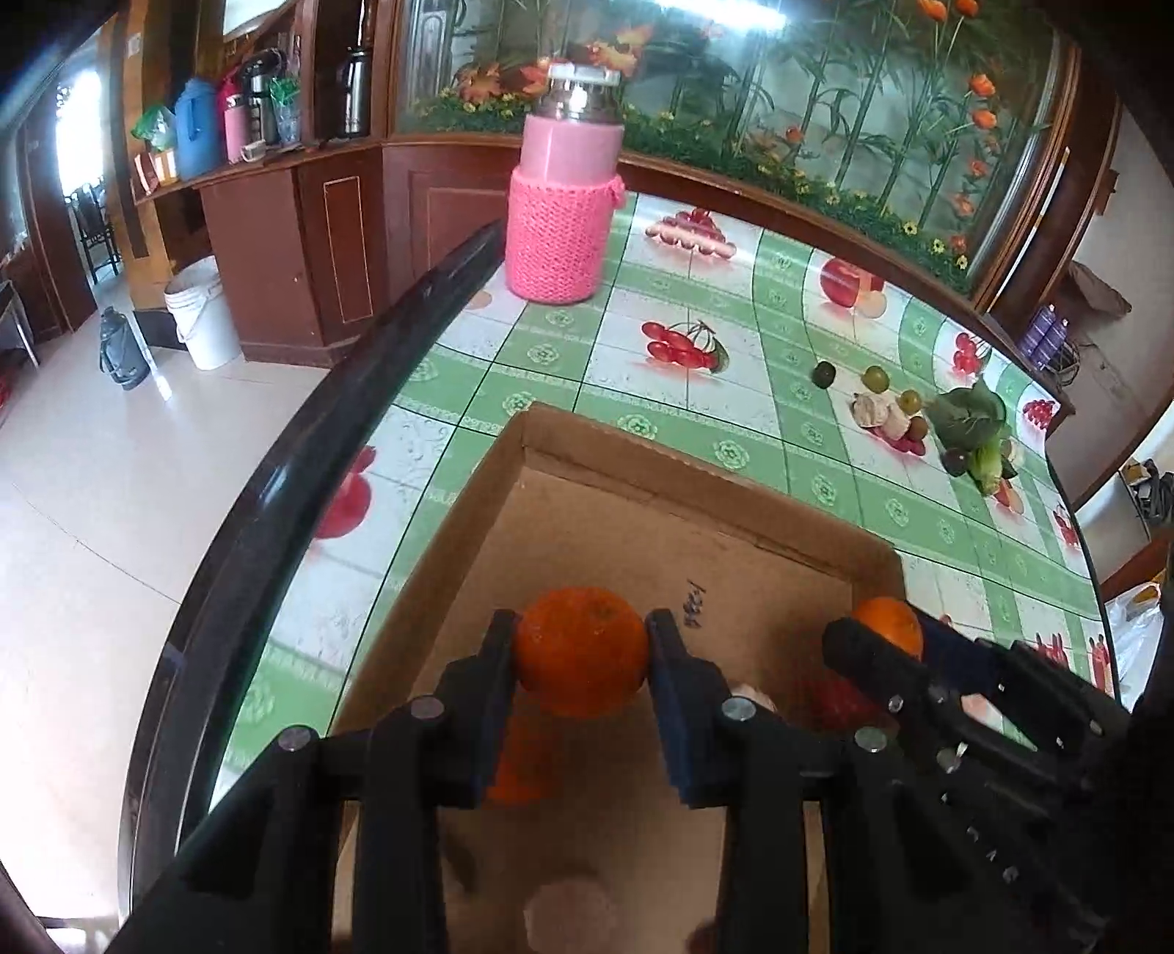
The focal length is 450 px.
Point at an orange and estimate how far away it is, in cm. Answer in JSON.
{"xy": [580, 643], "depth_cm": 10.1}
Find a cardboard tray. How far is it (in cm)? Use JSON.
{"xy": [572, 501], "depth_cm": 21.6}
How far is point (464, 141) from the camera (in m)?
0.815
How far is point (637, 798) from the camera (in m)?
0.142
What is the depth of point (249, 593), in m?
0.156
